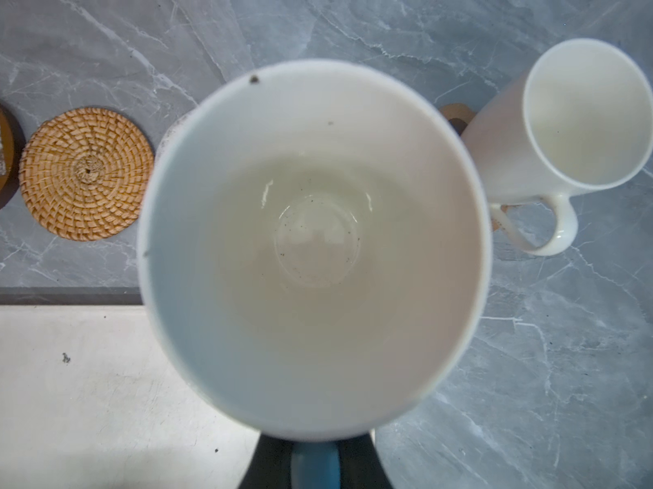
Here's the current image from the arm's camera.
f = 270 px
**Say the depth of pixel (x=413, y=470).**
9.7 inches

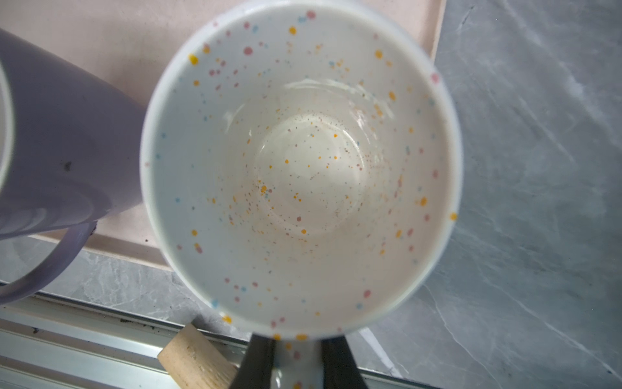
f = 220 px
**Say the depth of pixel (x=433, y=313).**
6.0 inches

